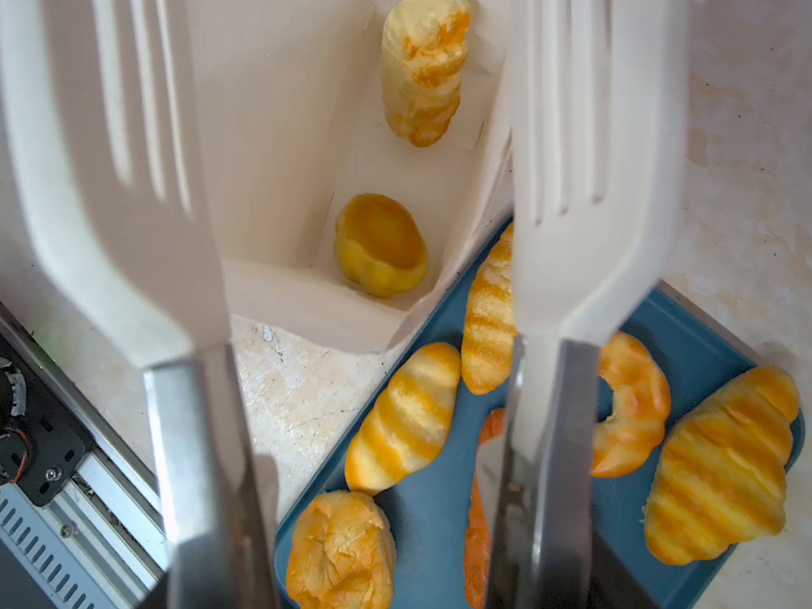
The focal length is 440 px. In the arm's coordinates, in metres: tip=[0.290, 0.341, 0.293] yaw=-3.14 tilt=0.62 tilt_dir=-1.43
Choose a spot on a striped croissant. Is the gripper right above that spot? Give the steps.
Striped croissant: at (424, 64)
Going straight down, the gripper lands at: (414, 361)
Error right in the image ~ 0.011 m
Error up in the image ~ 0.179 m
Image right, in the arm's axes = (cos(yaw), sin(yaw)) = (cos(-3.14), sin(-3.14)) = (-1.000, -0.002)
Image up, in the arm's axes = (-sin(yaw), cos(yaw)) = (0.002, -1.000)
Move = error right * image right + error up * image up = 0.011 * (-1.000, -0.002) + 0.179 * (0.002, -1.000) = (-0.011, -0.179) m
Target = tip + move = (0.290, 0.341) + (-0.011, -0.179) = (0.279, 0.162) m
Length of the move = sqrt((-0.011)**2 + (-0.179)**2) = 0.179 m
Lined up (within 0.02 m)? 0.179 >= 0.02, so no
